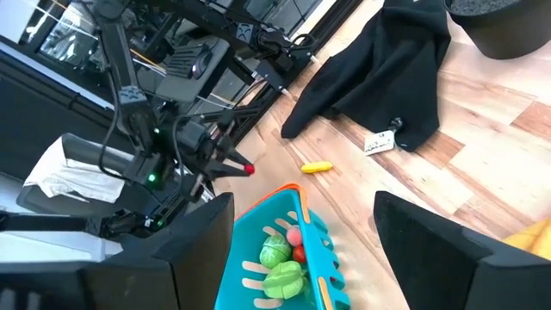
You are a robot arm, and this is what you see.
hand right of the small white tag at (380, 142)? no
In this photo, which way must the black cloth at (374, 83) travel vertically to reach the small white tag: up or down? down
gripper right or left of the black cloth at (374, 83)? left
